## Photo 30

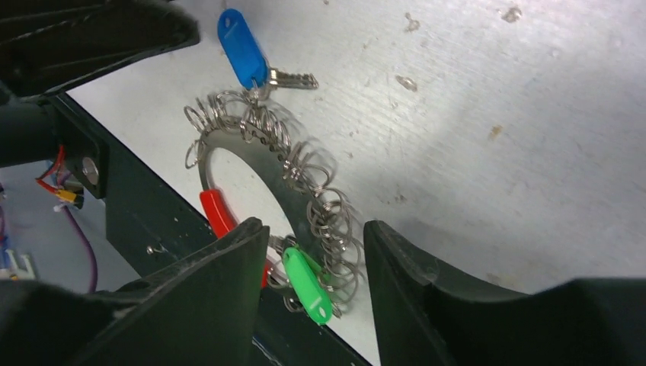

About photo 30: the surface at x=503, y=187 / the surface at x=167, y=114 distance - 23cm.
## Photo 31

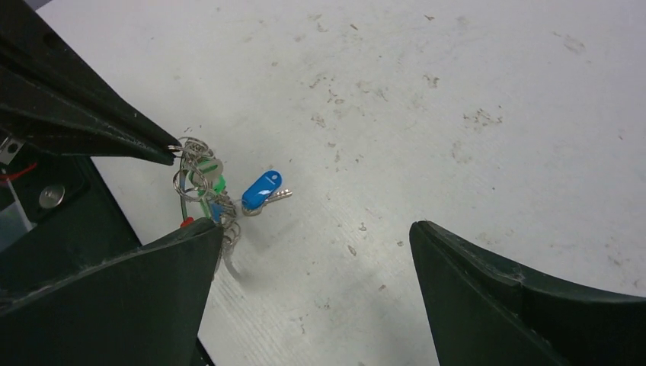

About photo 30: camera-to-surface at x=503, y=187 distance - 14cm.
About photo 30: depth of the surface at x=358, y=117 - 16cm.
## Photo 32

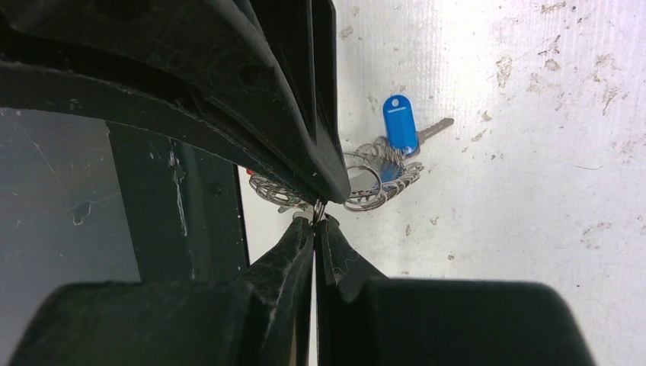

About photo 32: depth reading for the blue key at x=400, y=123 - 26cm.
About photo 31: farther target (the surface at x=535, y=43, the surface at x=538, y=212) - The surface at x=535, y=43.
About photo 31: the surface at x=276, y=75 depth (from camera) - 40cm.
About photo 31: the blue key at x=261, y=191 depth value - 34cm.
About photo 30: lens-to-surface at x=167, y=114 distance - 25cm.
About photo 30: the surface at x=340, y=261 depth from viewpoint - 19cm.
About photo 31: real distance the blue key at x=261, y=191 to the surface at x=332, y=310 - 13cm.
